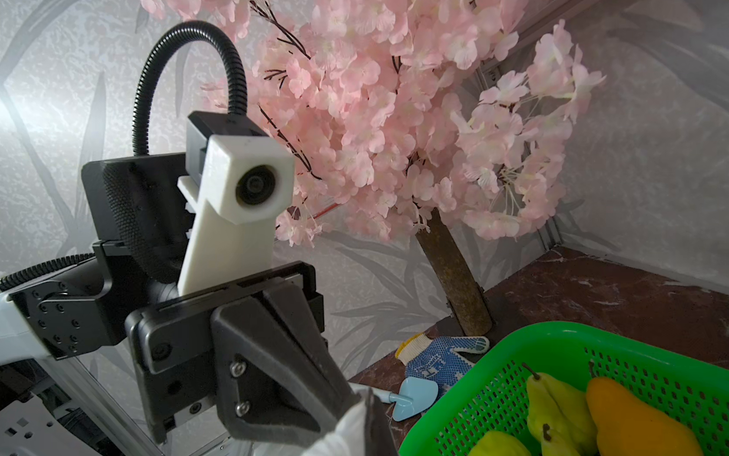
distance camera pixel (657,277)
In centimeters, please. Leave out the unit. 44.3
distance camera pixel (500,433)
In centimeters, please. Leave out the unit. 29.8
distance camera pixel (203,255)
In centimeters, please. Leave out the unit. 13.8
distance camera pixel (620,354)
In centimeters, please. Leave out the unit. 28.3
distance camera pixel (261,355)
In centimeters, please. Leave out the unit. 12.1
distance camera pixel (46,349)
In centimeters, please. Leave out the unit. 20.2
